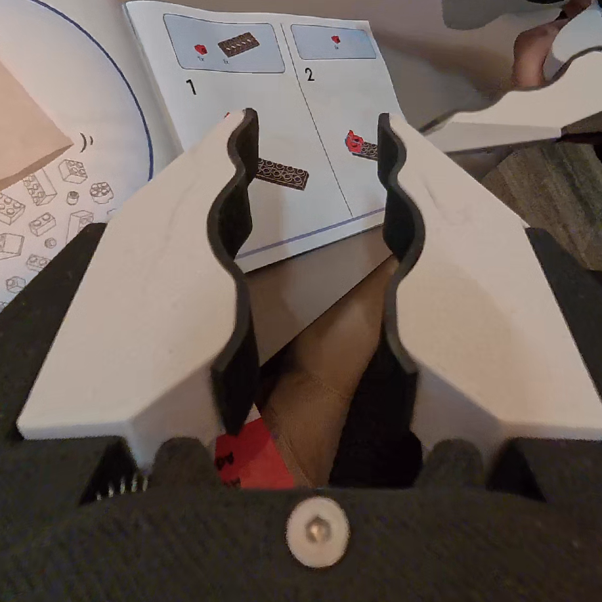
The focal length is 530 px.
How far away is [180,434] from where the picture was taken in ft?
0.24

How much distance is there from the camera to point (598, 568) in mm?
54

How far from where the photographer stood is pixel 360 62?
243 millimetres

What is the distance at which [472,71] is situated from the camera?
30.8cm

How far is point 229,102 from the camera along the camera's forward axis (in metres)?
0.19

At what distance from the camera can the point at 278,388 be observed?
0.20 meters

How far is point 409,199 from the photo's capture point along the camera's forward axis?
9.9 centimetres

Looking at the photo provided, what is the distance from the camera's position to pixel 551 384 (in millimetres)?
71
